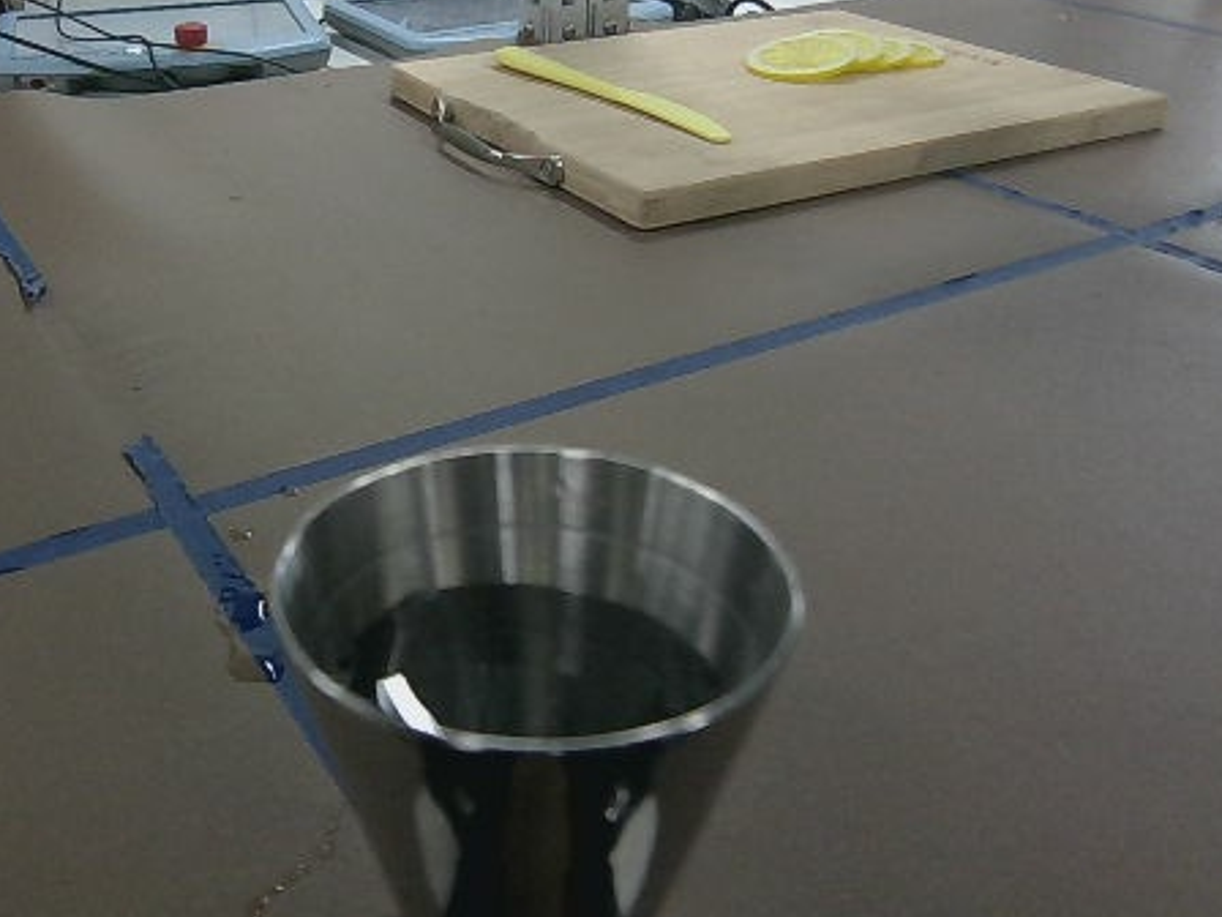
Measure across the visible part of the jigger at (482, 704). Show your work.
Physical size ≈ 5.6 cm
Opposite edges: (312, 704), (756, 704)
Apparent size = 756 - 312 = 444 px
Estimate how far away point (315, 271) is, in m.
0.488
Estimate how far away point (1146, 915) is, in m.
0.224
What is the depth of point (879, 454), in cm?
36.5
